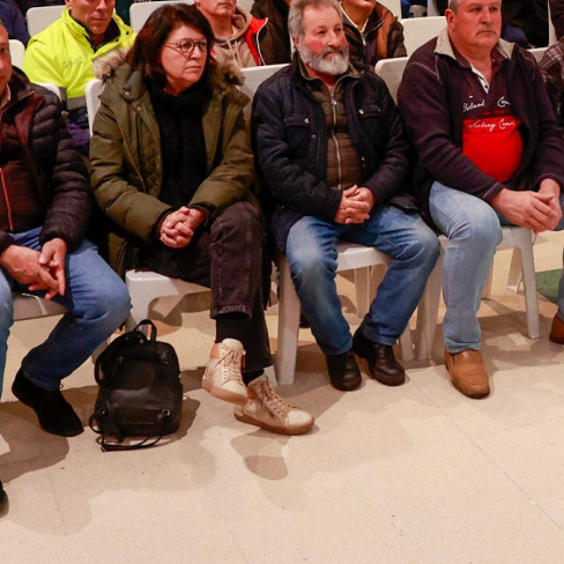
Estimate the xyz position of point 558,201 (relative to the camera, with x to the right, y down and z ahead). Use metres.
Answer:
(0.86, -0.25, 3.31)

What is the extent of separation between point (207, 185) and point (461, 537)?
118 cm

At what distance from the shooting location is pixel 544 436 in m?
2.90

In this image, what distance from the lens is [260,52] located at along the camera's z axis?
13.0ft

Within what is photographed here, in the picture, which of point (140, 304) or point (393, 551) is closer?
point (393, 551)

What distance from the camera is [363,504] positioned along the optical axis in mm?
2619

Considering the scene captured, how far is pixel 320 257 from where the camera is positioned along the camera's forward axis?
9.80ft

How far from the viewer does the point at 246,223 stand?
9.65ft

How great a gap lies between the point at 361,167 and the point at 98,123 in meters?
0.78

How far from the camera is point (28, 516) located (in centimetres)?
263

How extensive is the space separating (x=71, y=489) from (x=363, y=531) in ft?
2.43

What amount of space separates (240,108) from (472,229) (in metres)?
0.75

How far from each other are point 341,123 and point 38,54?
3.67 ft

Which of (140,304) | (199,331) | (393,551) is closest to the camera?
(393,551)

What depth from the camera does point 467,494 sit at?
2.64 metres

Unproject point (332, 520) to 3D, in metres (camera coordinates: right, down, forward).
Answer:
(0.12, 0.56, 2.57)

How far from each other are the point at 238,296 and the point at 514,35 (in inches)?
91.9

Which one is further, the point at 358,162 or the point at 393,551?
the point at 358,162

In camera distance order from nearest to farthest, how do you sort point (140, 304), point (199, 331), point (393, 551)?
point (393, 551), point (140, 304), point (199, 331)

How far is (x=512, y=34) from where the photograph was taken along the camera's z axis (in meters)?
4.59

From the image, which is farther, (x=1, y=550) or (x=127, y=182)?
(x=127, y=182)

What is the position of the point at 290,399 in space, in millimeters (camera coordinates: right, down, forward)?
(26, 338, 3146)

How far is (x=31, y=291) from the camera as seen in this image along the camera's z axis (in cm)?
283
